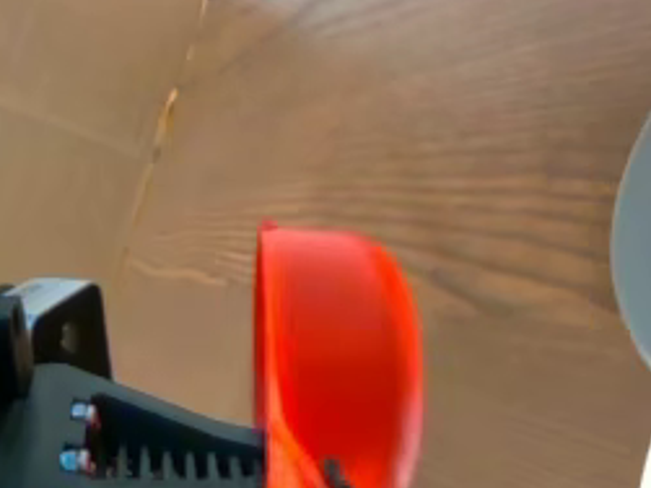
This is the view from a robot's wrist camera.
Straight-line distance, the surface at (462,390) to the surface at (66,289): 22.4 centimeters.
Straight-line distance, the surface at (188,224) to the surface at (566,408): 49.9 centimeters.
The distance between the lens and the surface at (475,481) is 37.1 centimeters.
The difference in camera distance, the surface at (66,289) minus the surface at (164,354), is -49.8 centimeters.
